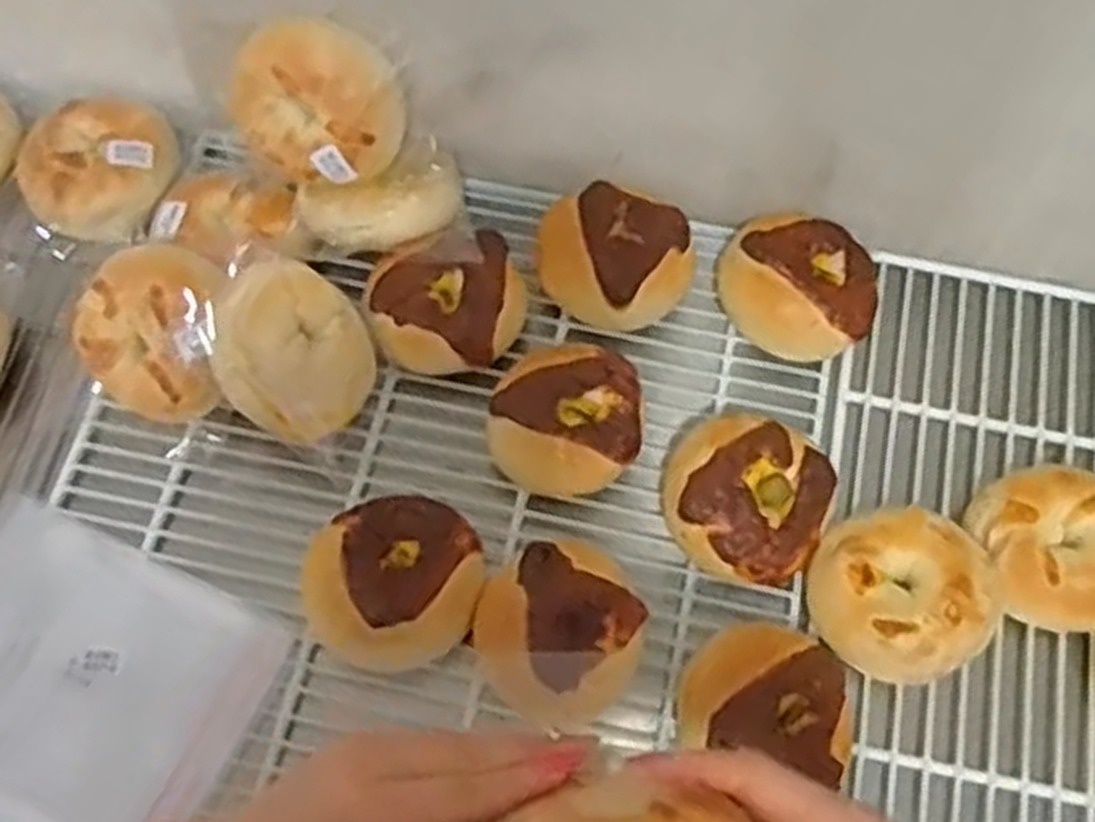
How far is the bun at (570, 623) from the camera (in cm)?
68.7
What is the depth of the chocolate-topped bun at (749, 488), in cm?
72.4
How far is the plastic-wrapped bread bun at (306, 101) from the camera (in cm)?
73.8
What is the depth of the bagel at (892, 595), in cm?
71.2
